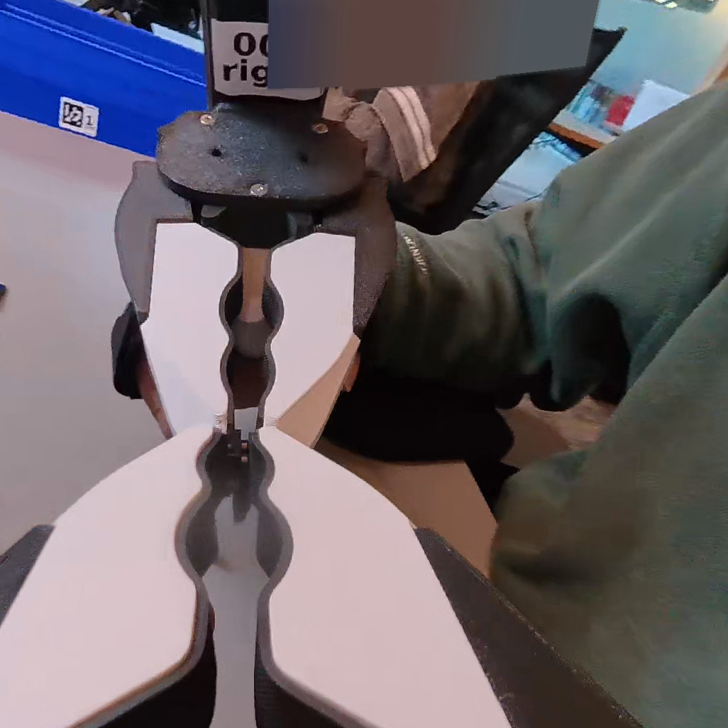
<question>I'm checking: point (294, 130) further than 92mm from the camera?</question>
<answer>yes</answer>
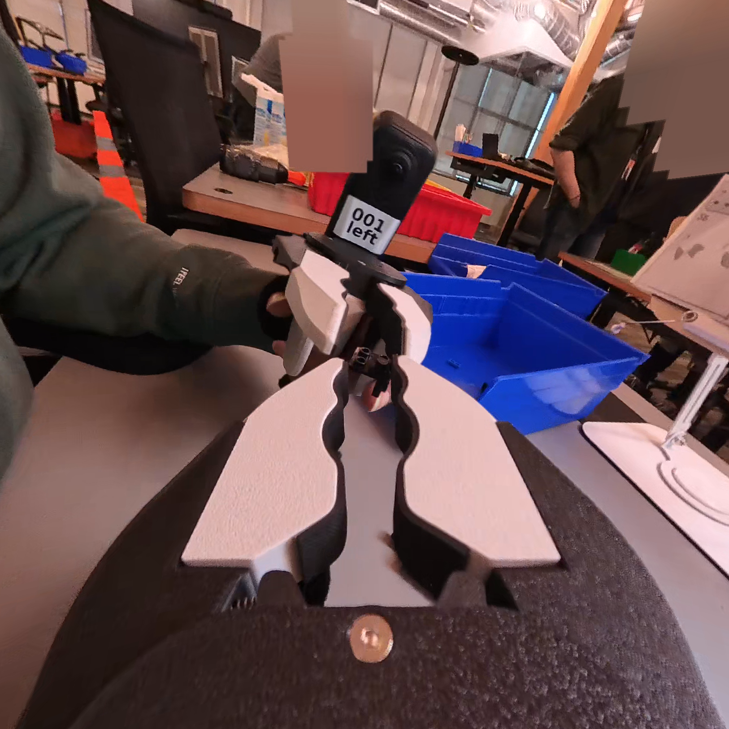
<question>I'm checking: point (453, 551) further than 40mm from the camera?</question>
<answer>yes</answer>
